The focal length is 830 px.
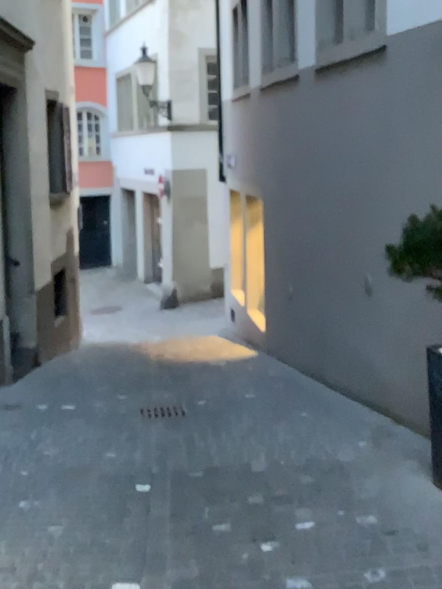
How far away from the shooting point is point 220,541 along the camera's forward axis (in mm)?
3869

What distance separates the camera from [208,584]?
3.40 meters

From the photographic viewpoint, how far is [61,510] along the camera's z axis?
14.2 feet

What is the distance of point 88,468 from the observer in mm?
5095

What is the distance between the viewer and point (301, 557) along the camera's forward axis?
3.62m

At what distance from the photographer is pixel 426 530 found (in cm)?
385

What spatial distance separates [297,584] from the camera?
3.34 meters

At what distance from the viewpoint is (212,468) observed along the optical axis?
5.09m
